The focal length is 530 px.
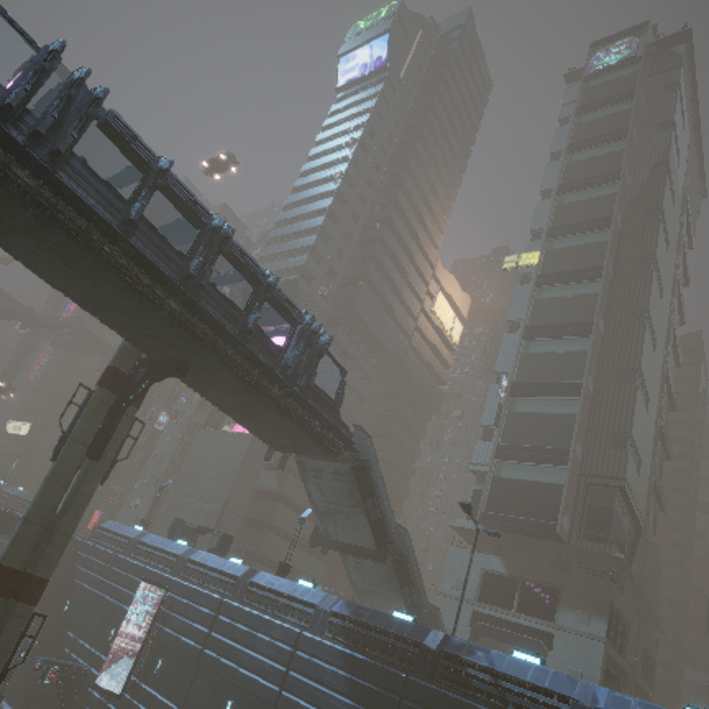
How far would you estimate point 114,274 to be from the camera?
55.9 ft

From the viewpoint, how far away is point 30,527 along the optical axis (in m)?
18.7

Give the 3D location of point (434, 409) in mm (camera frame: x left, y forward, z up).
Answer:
(-10869, 76292, -8243)

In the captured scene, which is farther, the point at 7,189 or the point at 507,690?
the point at 507,690

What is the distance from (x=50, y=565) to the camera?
19.2m

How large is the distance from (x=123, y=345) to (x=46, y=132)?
9.91 metres

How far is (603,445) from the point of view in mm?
43587

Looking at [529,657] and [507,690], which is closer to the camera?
[507,690]

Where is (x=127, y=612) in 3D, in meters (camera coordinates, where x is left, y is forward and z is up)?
(14.94, 31.45, -17.01)

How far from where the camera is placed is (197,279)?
18.9m

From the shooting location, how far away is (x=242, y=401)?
77.6 ft

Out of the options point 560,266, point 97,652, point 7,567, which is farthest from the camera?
point 560,266

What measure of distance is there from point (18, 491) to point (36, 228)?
46.8m

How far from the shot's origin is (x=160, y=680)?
90.1 feet

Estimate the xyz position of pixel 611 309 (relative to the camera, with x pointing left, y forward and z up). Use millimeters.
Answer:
(-22456, 50621, 3632)

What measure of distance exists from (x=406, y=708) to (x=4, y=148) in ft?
80.3

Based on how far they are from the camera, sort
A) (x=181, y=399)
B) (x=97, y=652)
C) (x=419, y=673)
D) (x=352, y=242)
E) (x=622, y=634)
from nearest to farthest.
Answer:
(x=419, y=673) < (x=97, y=652) < (x=622, y=634) < (x=181, y=399) < (x=352, y=242)

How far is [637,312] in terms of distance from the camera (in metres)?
49.5

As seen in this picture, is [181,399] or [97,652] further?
[181,399]

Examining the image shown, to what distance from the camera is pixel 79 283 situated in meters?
18.4

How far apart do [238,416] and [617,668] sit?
114 ft

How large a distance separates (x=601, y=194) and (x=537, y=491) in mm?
31023

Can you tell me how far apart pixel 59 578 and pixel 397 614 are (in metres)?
28.2
